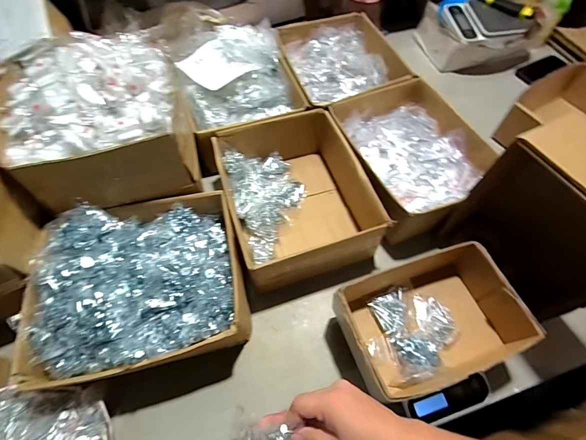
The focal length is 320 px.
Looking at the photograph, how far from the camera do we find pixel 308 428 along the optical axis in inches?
13.29

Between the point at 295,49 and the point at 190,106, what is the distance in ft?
1.198

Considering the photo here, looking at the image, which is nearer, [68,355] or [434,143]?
[68,355]

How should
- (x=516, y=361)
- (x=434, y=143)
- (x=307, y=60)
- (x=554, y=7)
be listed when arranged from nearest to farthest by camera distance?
(x=516, y=361) → (x=434, y=143) → (x=307, y=60) → (x=554, y=7)

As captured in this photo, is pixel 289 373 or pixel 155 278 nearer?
pixel 155 278

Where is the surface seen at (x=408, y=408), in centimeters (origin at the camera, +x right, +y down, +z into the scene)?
(18.0, 29.3, 50.2)

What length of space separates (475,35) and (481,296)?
78.9cm

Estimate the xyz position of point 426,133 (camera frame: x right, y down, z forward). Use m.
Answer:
(0.309, -0.200, 0.746)

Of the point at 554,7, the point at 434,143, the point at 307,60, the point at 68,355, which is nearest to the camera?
the point at 68,355

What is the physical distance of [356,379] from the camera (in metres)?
0.523

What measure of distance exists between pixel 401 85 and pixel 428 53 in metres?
0.362

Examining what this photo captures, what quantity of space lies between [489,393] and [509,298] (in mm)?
161

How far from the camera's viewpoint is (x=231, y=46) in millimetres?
777

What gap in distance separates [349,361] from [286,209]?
328mm

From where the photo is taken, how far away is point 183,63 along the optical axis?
767 millimetres

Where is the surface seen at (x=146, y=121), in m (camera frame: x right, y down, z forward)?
(-0.233, -0.156, 0.514)

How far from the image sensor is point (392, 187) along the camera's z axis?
0.681m

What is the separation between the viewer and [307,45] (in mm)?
905

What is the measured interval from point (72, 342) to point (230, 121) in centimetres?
55.6

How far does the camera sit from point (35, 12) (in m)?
0.647

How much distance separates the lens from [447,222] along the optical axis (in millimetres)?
618

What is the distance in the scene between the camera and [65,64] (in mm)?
549

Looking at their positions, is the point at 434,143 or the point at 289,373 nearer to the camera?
the point at 289,373
